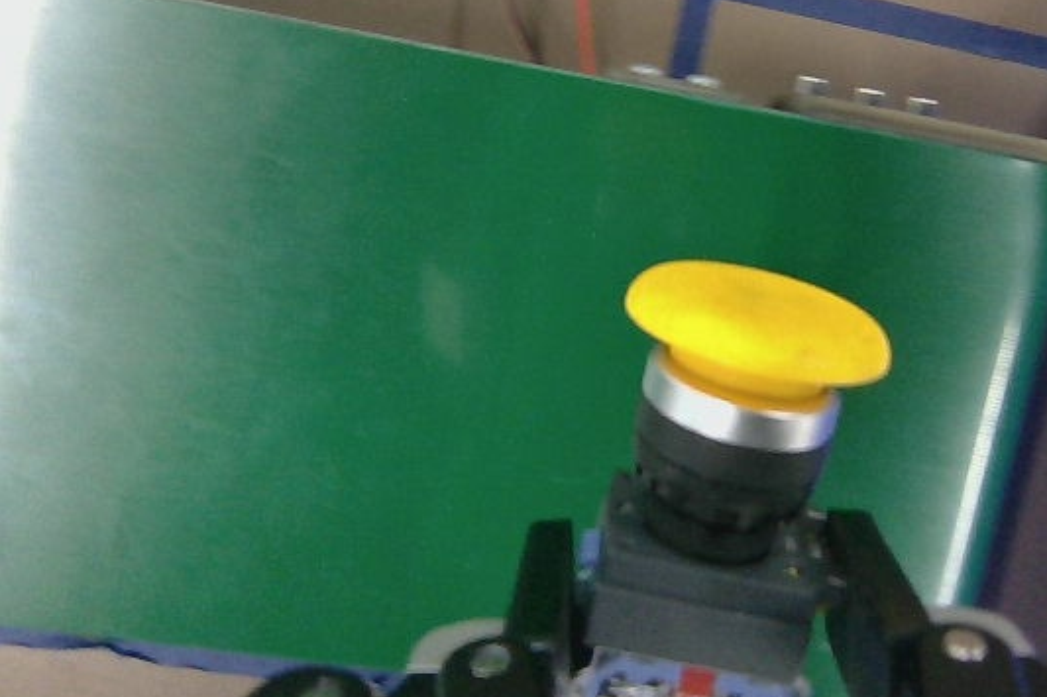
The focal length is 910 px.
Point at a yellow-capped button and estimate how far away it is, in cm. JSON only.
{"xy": [759, 338], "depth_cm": 13.4}
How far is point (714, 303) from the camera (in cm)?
14.2
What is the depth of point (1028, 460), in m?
0.309
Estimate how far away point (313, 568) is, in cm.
21.8
